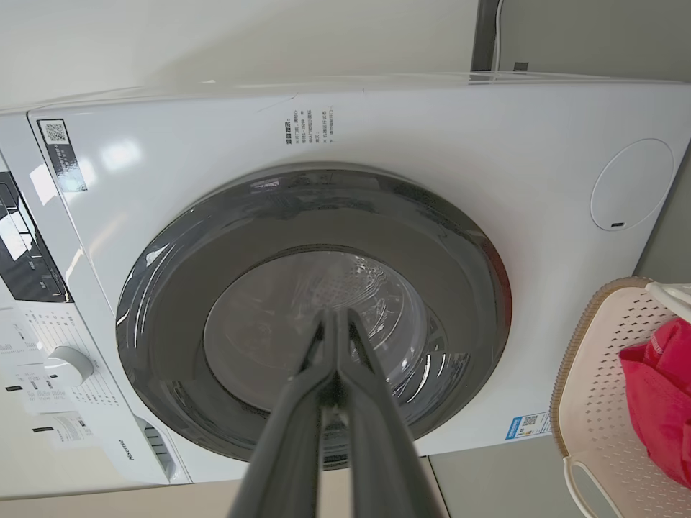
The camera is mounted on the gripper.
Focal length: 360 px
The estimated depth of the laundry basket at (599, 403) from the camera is 494 millimeters.
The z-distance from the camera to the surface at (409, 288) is 467 millimeters.
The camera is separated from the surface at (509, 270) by 479 millimeters.
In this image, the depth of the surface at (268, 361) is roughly 512 millimeters.
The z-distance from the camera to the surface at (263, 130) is 358 millimeters.
